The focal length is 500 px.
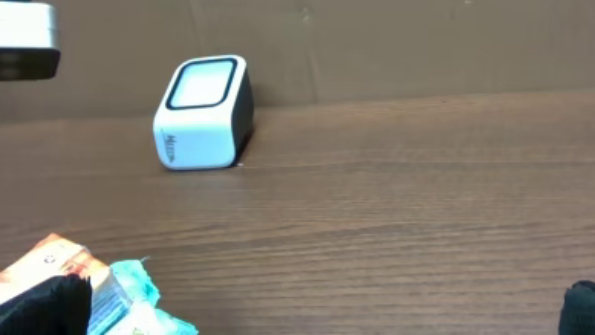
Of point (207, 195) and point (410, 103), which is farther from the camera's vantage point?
point (410, 103)

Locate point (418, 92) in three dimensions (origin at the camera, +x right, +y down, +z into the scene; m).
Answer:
(0.152, -0.094, 0.608)

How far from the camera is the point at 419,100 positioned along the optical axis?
0.61 metres

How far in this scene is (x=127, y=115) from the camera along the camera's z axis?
731 mm

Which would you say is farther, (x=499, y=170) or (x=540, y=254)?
(x=499, y=170)

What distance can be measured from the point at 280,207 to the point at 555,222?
230 mm

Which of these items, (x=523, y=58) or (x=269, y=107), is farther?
(x=269, y=107)

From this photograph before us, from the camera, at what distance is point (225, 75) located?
558 millimetres

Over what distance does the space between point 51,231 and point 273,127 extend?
10.20 inches

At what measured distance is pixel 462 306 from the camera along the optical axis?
1.059 feet

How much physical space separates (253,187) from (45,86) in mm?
442

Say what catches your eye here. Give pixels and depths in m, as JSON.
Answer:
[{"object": "scanner", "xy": [204, 113], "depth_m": 0.522}]

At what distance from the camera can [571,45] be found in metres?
0.53

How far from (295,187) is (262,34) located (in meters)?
0.23

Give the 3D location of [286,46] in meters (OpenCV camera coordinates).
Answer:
(-0.013, -0.153, 0.620)

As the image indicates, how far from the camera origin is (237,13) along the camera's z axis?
0.61m

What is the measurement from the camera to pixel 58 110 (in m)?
0.77

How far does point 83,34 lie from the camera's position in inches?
27.06
